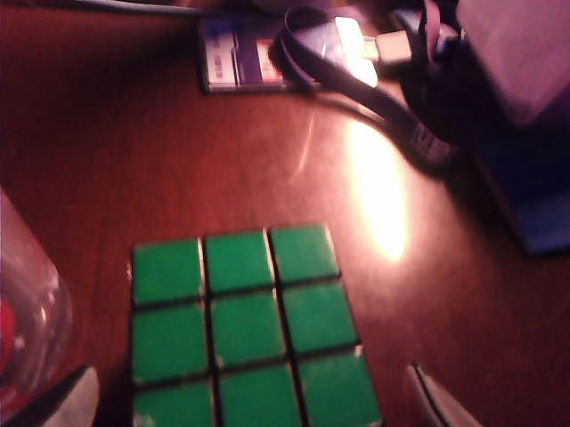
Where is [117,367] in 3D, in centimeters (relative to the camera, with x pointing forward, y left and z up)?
(14.9, 6.3, -5.7)

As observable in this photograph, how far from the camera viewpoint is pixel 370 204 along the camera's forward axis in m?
0.205

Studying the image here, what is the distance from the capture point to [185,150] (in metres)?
0.209

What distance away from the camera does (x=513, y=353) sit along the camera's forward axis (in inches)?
6.69

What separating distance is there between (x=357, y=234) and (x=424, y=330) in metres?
0.051

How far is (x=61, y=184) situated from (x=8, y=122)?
0.052 meters

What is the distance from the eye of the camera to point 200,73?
0.243m

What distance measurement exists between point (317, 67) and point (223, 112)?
0.210ft

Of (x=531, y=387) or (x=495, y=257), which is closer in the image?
(x=531, y=387)

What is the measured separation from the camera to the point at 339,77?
0.792 ft

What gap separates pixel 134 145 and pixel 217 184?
0.048 meters

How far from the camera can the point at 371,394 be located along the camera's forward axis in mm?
97

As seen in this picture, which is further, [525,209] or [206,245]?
[525,209]

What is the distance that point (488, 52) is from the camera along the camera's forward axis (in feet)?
0.741

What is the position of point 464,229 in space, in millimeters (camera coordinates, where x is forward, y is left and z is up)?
(202, -87, -8)

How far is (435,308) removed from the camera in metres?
0.177

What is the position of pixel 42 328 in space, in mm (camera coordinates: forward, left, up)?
(129, 79, -37)

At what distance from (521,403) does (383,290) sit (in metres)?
0.067

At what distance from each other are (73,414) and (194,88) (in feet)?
0.631

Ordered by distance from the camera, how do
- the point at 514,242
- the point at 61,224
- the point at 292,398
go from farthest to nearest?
the point at 514,242, the point at 61,224, the point at 292,398

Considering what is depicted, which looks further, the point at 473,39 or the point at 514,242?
the point at 473,39

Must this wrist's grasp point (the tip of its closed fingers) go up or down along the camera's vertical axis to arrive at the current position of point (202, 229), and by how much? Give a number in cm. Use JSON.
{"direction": "up", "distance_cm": 2.9}

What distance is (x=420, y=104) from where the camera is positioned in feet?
0.796

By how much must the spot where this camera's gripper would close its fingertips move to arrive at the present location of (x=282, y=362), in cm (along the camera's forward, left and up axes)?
(0.3, -0.7, 0.1)

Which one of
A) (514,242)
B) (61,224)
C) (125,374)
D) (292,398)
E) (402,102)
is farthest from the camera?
(402,102)

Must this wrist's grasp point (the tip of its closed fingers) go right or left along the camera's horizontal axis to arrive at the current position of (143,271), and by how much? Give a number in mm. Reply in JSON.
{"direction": "left", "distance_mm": 30}

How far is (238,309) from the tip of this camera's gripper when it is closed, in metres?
0.016
